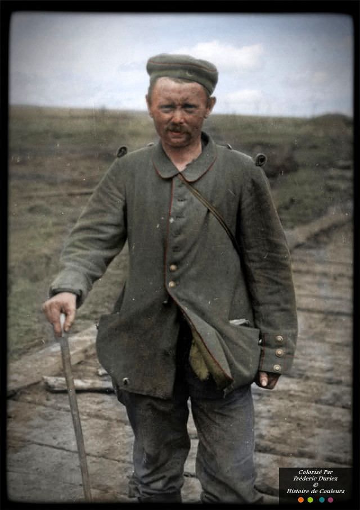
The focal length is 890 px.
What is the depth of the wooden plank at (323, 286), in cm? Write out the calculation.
Edges: (295, 285), (351, 287)
Real size ≈ 26.2 cm
Size in pixels = √((351 − 295)² + (287 − 285)²) = 56 px
Distance from the camera = focal length × real size ÷ size in pixels = 890 × 26.2 ÷ 56 = 416.4 cm
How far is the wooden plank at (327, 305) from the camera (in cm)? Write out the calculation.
Edges: (296, 301), (352, 306)
Real size ≈ 30.7 cm
Size in pixels = √((352 − 296)² + (306 − 301)²) = 56 px
Distance from the camera = focal length × real size ÷ size in pixels = 890 × 30.7 ÷ 56 = 487.9 cm
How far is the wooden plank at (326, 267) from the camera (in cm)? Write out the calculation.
Edges: (292, 265), (352, 268)
Real size ≈ 28.2 cm
Size in pixels = √((352 − 292)² + (268 − 265)²) = 60 px
Distance from the camera = focal length × real size ÷ size in pixels = 890 × 28.2 ÷ 60 = 418.3 cm
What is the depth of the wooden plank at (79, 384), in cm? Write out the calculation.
Edges: (44, 384), (112, 385)
Real size ≈ 31.2 cm
Size in pixels = √((112 − 44)² + (385 − 384)²) = 68 px
Distance from the camera = focal length × real size ÷ size in pixels = 890 × 31.2 ÷ 68 = 408.4 cm
